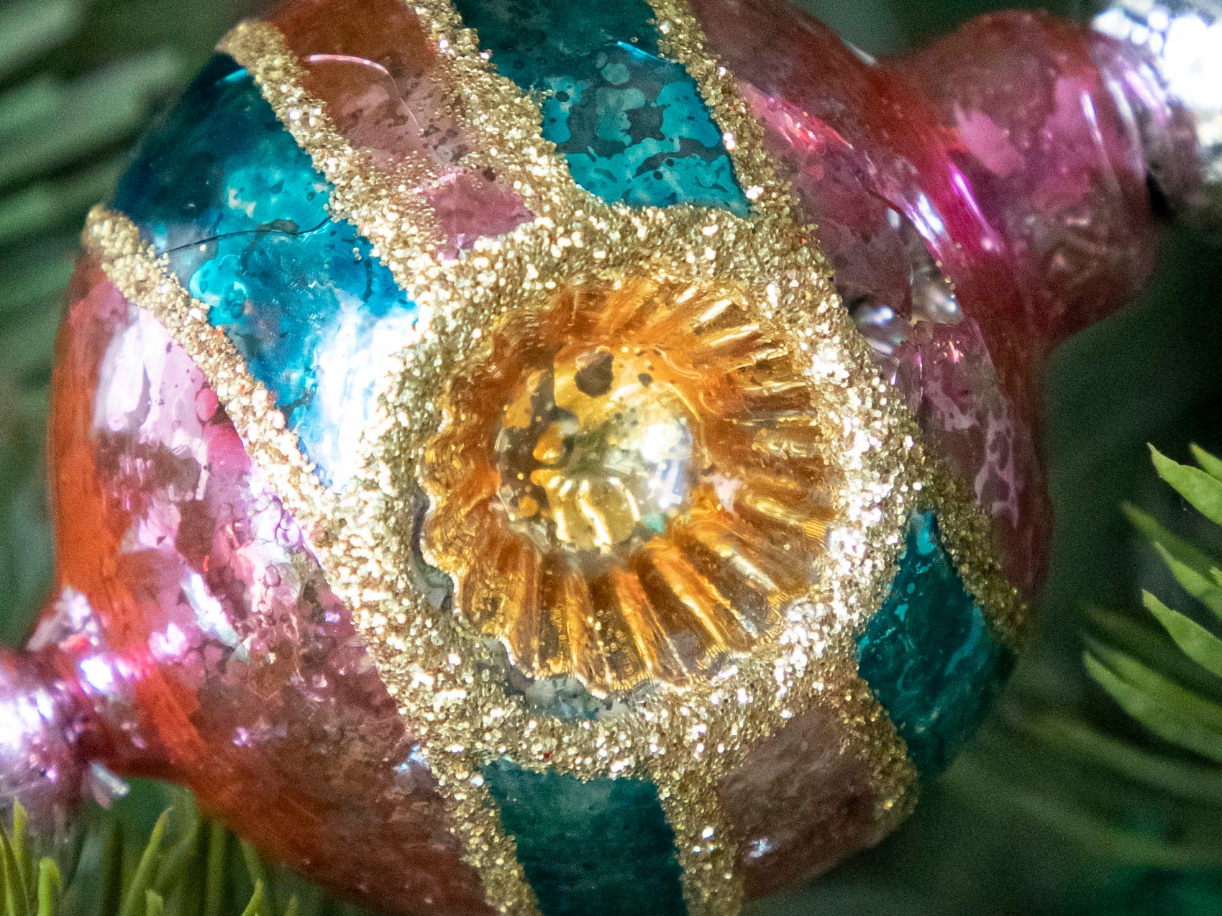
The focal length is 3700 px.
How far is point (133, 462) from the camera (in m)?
0.125
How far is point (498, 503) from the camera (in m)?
0.124
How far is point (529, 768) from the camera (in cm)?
12.2
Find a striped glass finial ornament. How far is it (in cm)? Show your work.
Position in the image: (579, 421)
Edge pixels: (82, 694), (1134, 106)
Span in the image = √((1134 - 82)² + (694 - 106)²) = 1205 px
Real span ≈ 4.0 cm
Distance from the camera = focal length × real span / span in the image = 3700 × 4.0 / 1205 = 12.3 cm
